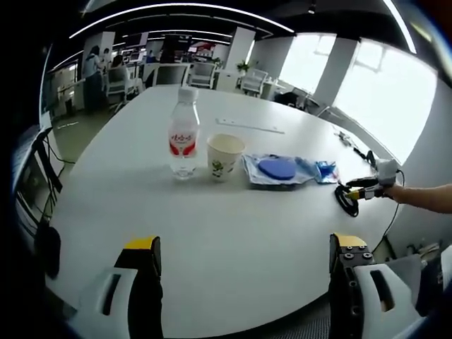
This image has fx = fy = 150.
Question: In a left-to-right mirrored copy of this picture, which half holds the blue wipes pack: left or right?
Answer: left

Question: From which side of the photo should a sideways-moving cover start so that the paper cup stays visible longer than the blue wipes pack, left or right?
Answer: right

